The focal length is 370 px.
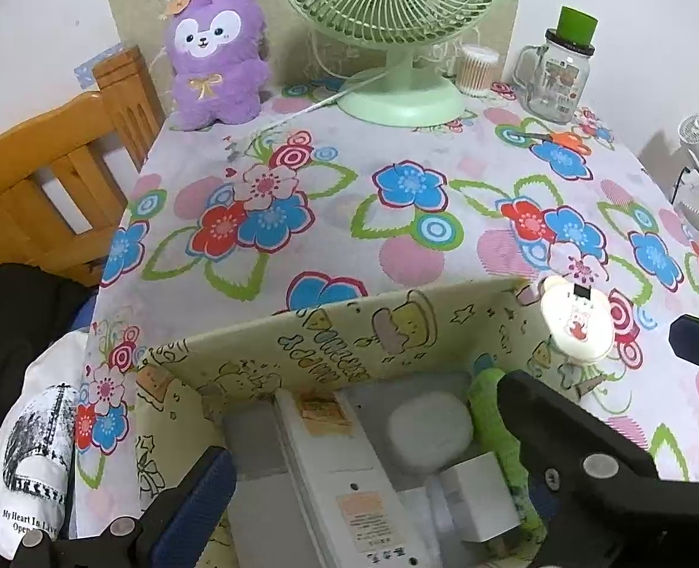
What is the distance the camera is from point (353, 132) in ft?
1.38

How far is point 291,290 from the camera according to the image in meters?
0.29

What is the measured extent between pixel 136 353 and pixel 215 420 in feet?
0.38

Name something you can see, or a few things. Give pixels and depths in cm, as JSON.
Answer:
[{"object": "patterned box", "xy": [316, 342], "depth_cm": 17.1}, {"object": "white remote", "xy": [352, 484], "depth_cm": 15.3}]

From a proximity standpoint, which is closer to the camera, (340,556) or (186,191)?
(340,556)

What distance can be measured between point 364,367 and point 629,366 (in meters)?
0.23

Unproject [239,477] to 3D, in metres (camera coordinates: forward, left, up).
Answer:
(0.195, 0.070, -0.115)

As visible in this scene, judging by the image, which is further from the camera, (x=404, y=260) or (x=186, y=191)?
(x=186, y=191)

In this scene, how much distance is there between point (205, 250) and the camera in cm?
32.0

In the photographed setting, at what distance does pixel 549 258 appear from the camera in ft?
0.98

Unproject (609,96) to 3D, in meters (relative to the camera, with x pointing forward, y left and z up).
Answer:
(0.540, -0.508, 0.418)

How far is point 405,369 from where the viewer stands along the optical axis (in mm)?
211

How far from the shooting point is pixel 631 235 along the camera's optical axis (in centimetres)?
32.1

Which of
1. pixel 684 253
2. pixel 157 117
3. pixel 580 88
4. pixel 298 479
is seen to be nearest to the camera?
pixel 298 479

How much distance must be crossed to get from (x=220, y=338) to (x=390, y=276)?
16.5cm

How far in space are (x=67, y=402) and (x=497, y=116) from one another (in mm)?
709

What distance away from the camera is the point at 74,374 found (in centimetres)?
41.3

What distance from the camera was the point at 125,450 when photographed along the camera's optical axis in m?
0.22
